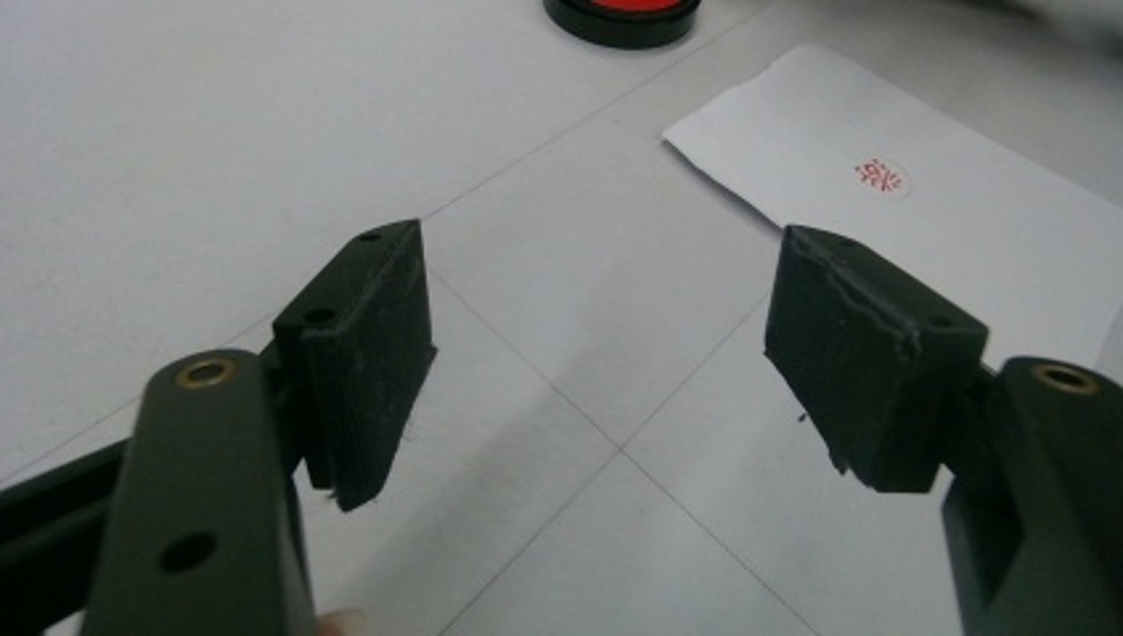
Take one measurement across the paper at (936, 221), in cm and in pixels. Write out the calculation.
Real size ≈ 15.1 cm
Opposite edges: (714, 100), (1111, 317)
Size in pixels = √((1111 − 714)² + (317 − 100)²) = 452 px
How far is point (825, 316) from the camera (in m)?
0.09
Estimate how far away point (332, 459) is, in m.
0.08
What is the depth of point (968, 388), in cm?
7.6
